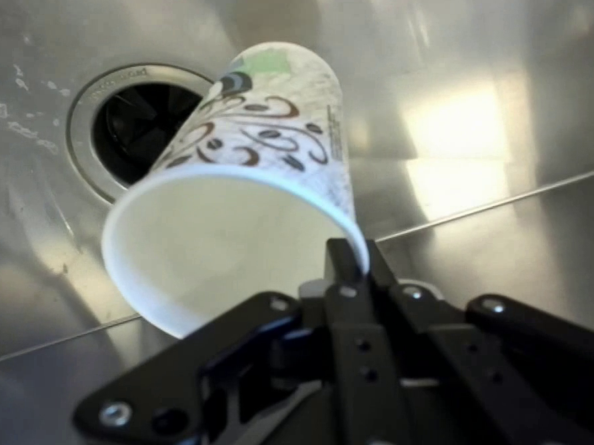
* **deeper of the small tapered white paper cup located at column 259, row 145 and the spot at column 577, row 340:** the small tapered white paper cup located at column 259, row 145
* **estimated depth of the spot at column 407, row 436:** 7.4 cm
* **less depth (the spot at column 555, row 427 vs the spot at column 521, row 295):** the spot at column 555, row 427
* **distance camera to the spot at column 337, row 321:** 11.1 cm
* **camera-to-spot at column 117, row 291 distance:** 39.7 cm
* **distance camera to the spot at column 51, row 124:** 28.6 cm
* **direct distance the spot at column 337, row 321–the small tapered white paper cup located at column 259, row 145:** 5.6 cm
